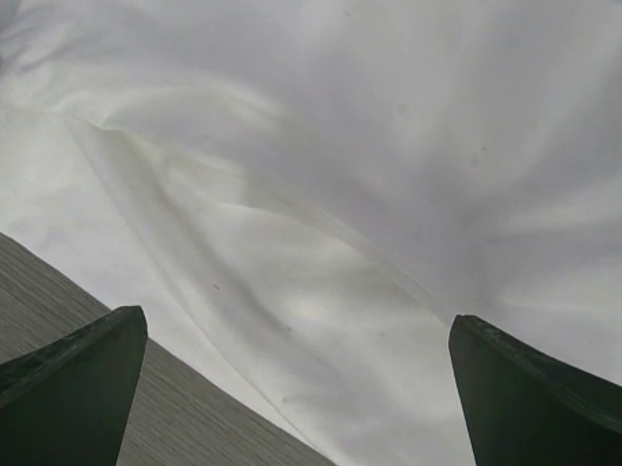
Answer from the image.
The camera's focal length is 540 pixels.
- How far into the scene is the spot at pixel (122, 418), counting from the camera?
- 5.1 in
- How far into the scene is the spot at pixel (172, 47), counting from the camera?
- 8.5 in
- How far into the scene is the spot at pixel (372, 179), counting from the camera?
- 7.8 in
